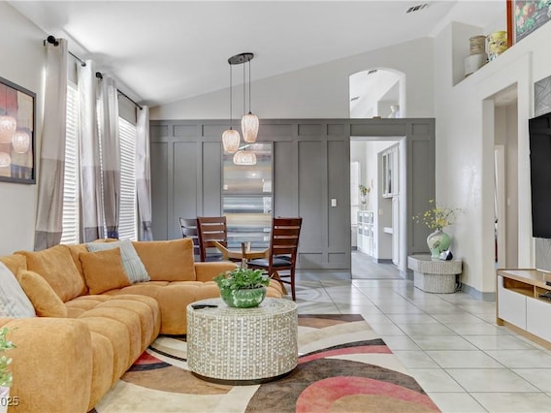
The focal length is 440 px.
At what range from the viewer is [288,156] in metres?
7.10

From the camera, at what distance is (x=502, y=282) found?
4.15 m

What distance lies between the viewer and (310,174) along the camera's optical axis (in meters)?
7.09

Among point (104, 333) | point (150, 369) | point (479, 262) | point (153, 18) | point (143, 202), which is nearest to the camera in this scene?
point (104, 333)

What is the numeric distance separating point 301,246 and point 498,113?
11.3 feet

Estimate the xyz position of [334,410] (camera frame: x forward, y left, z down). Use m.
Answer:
(2.34, -0.31, 1.09)

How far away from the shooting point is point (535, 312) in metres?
3.56

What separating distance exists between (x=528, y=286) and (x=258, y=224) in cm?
400

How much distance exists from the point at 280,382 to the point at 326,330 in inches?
50.9

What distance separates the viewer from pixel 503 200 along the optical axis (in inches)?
242

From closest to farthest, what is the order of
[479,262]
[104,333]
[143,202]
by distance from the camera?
[104,333] < [479,262] < [143,202]

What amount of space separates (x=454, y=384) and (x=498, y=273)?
1.82m

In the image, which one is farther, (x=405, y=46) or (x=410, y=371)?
(x=405, y=46)

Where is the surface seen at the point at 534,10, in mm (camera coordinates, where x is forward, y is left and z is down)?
(4455, -2614, -1986)

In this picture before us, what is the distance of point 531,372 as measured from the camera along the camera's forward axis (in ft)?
9.78

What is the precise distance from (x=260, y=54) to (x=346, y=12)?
4.25ft

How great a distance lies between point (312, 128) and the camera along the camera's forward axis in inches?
279

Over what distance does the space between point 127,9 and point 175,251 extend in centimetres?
226

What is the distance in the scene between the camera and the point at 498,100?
5.44m

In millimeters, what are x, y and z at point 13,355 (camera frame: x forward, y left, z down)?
(1977, 1181, 670)

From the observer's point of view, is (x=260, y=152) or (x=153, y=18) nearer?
(x=153, y=18)

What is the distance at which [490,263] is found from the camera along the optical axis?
5.46 m

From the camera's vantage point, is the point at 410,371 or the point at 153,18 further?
the point at 153,18
